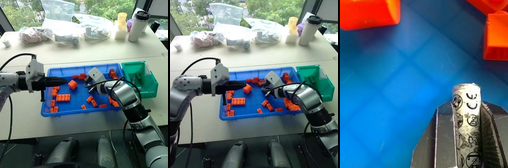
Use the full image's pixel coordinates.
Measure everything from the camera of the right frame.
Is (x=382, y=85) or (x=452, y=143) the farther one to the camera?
(x=382, y=85)

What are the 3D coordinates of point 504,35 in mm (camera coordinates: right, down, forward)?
(42, -25, 103)

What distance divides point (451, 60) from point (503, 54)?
0.097 feet

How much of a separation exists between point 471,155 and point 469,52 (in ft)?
0.20

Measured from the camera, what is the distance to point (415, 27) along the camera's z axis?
131mm

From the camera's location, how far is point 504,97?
109 millimetres

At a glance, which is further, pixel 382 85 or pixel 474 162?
pixel 382 85

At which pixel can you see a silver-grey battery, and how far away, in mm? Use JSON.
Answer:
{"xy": [467, 126], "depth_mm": 87}

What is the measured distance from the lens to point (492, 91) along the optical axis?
11.0 centimetres

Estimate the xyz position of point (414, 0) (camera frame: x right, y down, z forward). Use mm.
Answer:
(-6, -56, 138)

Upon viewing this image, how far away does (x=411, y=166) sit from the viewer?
0.06 m

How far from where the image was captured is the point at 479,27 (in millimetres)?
125

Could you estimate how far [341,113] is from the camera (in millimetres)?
116

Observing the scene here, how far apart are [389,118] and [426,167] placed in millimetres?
57

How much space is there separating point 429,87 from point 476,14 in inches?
2.25

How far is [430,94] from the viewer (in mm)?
114

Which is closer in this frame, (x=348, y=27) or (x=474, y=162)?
(x=474, y=162)

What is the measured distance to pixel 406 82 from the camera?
0.12 meters
